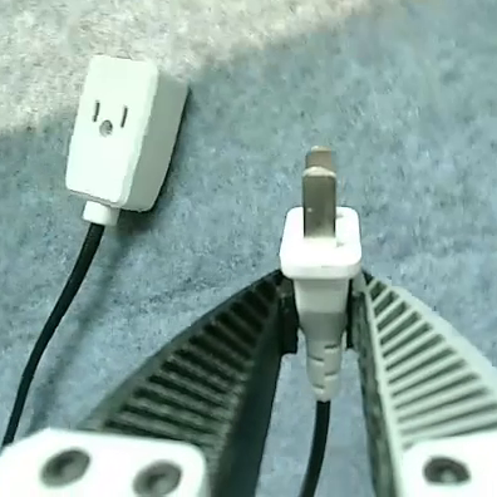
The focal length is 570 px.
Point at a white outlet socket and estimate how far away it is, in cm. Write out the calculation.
Location: (126, 132)
Opposite edges: (101, 225), (142, 62)
Span in the image = sqrt((142 - 101)^2 + (225 - 62)^2) = 168 px
True span ≈ 5.7 cm
Distance = focal length * true span / span in the image = 570 * 5.7 / 168 = 19.3 cm
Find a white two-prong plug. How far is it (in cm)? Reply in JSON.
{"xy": [320, 254], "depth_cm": 11.1}
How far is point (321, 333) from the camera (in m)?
0.12
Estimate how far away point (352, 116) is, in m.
0.18
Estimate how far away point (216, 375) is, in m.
0.09
